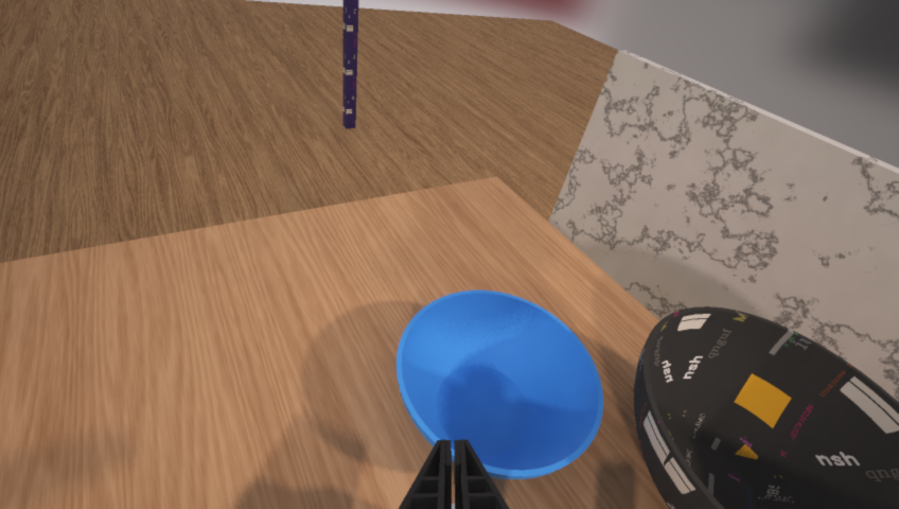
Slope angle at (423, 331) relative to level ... 67 degrees
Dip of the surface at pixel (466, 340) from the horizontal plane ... 54 degrees
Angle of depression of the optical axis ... 40 degrees
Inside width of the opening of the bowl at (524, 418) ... 143 millimeters
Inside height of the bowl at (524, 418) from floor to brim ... 58 millimeters
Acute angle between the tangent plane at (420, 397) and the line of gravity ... 36 degrees
